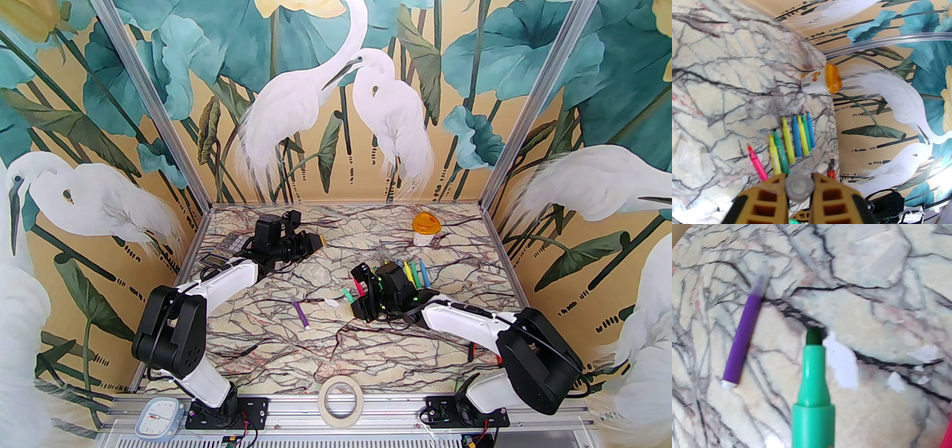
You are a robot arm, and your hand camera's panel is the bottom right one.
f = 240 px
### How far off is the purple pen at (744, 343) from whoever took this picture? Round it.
Estimated at 23 centimetres.

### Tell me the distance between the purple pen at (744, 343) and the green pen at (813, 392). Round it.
Just about 17 centimetres.

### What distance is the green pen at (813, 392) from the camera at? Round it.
I'd say 7 centimetres.

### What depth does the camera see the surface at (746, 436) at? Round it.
That's 20 centimetres.

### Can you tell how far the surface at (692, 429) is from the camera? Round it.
Approximately 23 centimetres.

